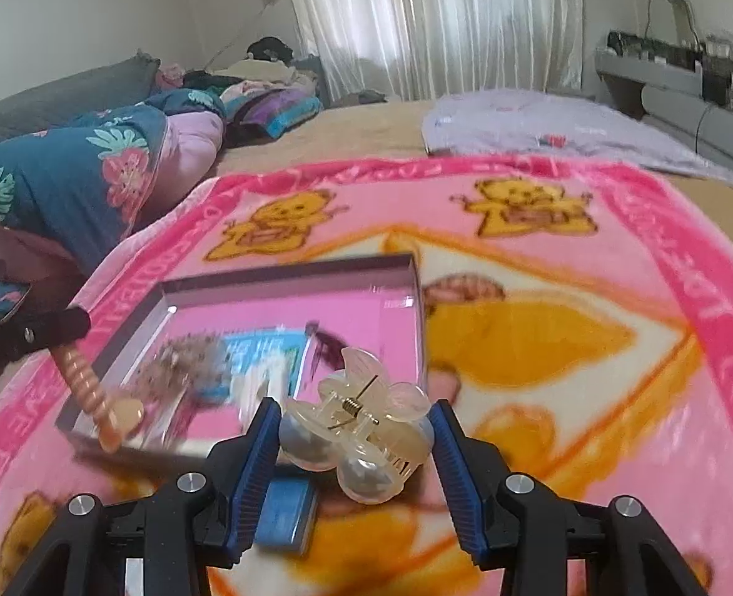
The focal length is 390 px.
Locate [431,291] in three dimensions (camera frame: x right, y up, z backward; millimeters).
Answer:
(65, 7, -377)

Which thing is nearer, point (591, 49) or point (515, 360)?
point (515, 360)

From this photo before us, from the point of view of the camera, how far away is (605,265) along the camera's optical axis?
1.185ft

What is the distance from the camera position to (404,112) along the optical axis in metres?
1.267

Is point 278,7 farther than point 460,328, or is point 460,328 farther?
point 278,7

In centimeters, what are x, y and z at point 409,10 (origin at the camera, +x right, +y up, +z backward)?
(30.5, 192.5, -202.3)

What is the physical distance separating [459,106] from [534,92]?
0.484 meters

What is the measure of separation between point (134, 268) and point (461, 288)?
1.659 feet

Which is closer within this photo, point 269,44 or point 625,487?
point 625,487

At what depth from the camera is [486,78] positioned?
2.267m

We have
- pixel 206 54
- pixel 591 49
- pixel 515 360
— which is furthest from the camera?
pixel 206 54

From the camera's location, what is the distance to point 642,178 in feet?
1.760

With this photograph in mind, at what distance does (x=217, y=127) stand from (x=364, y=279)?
97.7 centimetres

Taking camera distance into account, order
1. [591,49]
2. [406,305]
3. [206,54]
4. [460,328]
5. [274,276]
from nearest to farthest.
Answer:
1. [460,328]
2. [406,305]
3. [274,276]
4. [591,49]
5. [206,54]

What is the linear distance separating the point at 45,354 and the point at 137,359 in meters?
0.213

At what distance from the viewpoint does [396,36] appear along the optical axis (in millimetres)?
2172

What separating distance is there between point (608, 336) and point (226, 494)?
31.7cm

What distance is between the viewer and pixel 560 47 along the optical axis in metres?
2.017

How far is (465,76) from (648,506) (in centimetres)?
272.7

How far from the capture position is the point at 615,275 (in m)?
0.344

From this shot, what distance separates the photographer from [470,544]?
64 millimetres

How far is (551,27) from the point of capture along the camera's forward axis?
193.3 cm

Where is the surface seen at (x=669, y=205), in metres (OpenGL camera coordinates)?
(0.477, 0.151, -0.451)
